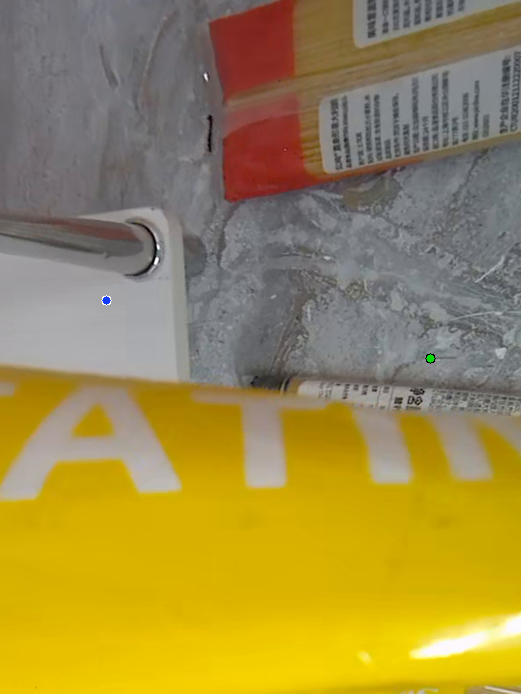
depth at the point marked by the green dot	39 centimetres
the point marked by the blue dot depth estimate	38 centimetres
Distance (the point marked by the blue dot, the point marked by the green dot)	19 centimetres
